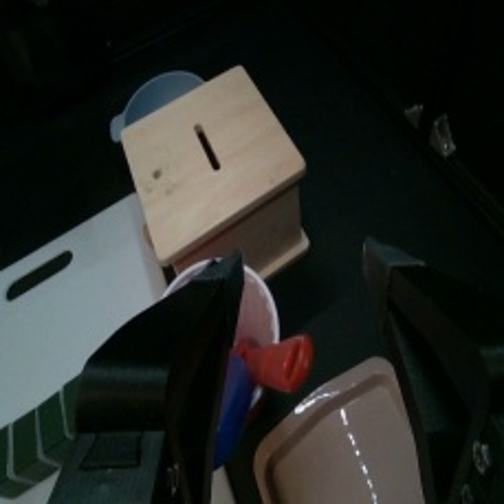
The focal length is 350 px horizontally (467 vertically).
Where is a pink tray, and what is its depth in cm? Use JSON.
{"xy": [353, 450], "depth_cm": 31.1}
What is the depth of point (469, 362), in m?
0.075
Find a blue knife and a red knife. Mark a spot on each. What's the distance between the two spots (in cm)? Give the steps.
Blue knife: pixel (236, 388), depth ≈ 21.0 cm
Red knife: pixel (276, 362), depth ≈ 20.6 cm
Gap across the image ≈ 2.8 cm
Depth gap = 21.0 - 20.6 = 0.4 cm
Total distance = sqrt(gap across the image^2 + depth gap^2) = sqrt(2.8^2 + 0.4^2) = 2.8 cm
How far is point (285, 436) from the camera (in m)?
0.314
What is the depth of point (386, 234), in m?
0.415
